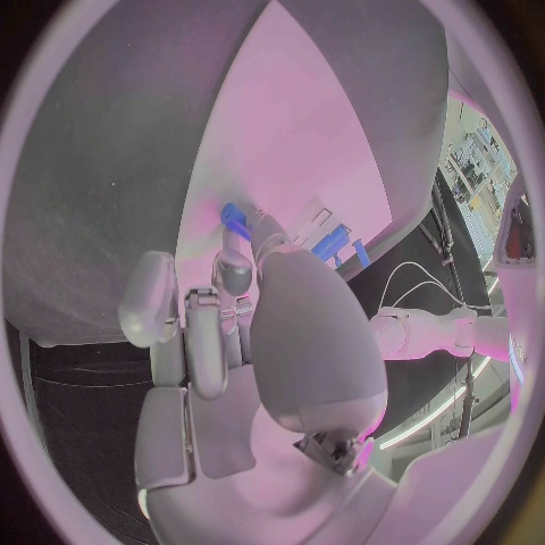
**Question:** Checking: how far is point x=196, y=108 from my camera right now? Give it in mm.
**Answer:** 56 mm

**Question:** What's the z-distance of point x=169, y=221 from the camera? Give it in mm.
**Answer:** 103 mm

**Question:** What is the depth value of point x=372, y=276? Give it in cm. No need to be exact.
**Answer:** 64 cm

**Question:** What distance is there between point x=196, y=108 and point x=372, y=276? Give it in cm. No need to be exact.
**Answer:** 81 cm

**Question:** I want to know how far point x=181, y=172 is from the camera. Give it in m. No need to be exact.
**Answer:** 0.08 m

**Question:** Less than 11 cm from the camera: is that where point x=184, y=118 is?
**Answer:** Yes

